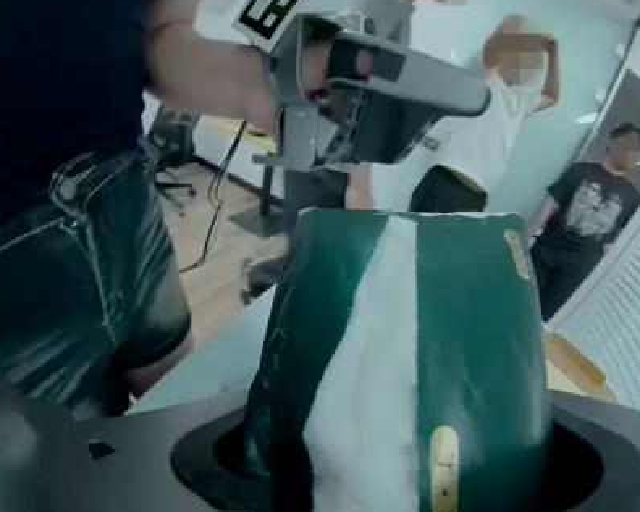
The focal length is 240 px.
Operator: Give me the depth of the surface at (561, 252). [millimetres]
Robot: 878 millimetres
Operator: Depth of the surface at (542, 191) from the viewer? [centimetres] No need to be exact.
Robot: 102 centimetres
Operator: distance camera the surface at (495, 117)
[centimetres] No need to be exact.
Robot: 74 centimetres
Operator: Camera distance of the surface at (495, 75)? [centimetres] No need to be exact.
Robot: 69 centimetres
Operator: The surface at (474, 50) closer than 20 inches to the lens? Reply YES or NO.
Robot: NO
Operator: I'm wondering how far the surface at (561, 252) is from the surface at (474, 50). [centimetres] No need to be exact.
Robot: 127 centimetres
